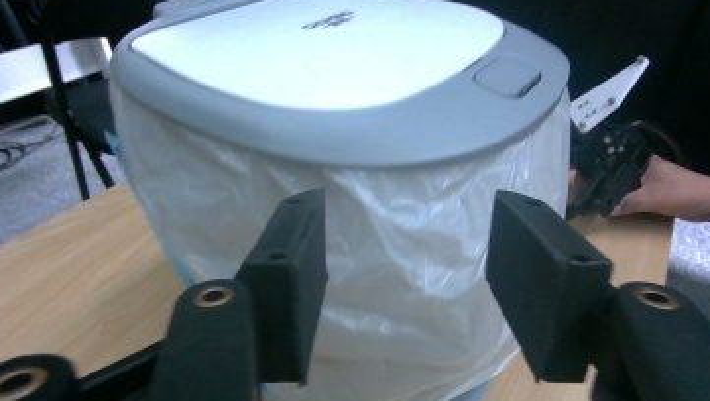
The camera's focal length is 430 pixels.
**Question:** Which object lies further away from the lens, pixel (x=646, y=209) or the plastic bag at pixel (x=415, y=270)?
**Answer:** Pixel (x=646, y=209) is deeper.

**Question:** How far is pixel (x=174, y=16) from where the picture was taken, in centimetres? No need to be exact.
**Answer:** Depth: 23 centimetres.

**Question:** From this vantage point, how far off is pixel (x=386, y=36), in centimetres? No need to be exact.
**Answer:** I'd estimate 21 centimetres.

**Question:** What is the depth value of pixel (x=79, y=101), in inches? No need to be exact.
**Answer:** That's 45 inches.

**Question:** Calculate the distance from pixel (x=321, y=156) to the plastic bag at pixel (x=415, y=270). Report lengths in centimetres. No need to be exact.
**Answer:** About 5 centimetres, straight-line.

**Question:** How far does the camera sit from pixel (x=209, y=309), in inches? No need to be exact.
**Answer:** Estimated at 3 inches.

